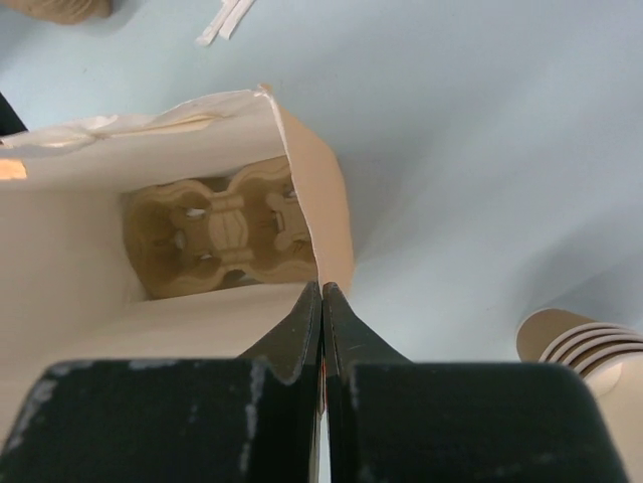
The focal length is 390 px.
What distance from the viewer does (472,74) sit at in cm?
35.9

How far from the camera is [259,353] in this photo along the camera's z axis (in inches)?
3.22

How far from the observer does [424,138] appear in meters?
0.37

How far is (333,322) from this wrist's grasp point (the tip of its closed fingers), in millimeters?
50

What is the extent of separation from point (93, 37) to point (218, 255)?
27.7 centimetres

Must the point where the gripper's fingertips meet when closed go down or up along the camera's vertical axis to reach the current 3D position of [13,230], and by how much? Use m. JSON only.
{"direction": "up", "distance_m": 0.025}

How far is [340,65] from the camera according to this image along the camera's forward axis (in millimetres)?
377

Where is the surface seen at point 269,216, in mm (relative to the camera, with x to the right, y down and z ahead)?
(-52, -25, 360)

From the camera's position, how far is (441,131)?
14.48 inches

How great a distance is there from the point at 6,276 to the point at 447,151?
35.1 centimetres

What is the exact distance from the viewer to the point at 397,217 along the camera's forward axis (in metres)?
0.38

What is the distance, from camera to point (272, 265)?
35.3 cm

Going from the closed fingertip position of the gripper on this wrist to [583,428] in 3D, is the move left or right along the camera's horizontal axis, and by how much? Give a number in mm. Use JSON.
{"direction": "right", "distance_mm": 21}

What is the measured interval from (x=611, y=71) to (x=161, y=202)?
0.41 meters

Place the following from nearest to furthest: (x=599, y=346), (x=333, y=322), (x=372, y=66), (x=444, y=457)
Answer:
(x=444, y=457), (x=333, y=322), (x=599, y=346), (x=372, y=66)

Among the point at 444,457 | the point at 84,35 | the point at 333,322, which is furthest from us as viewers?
the point at 84,35

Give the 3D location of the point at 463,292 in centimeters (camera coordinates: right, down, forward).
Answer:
(13.3, 4.6, 37.8)

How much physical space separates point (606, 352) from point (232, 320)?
0.25 m

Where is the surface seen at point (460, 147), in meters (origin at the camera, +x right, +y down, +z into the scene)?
(0.126, -0.090, 0.366)

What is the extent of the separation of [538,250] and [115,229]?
1.249ft

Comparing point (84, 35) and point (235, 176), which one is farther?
point (84, 35)

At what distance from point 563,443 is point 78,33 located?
21.06 inches

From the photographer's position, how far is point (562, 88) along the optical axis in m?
0.35

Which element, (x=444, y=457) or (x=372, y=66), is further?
(x=372, y=66)

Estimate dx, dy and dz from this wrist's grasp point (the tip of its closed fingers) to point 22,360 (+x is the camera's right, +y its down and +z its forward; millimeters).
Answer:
(-180, 53, 83)

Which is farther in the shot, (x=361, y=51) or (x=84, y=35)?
(x=84, y=35)

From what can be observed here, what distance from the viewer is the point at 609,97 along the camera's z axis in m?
0.34
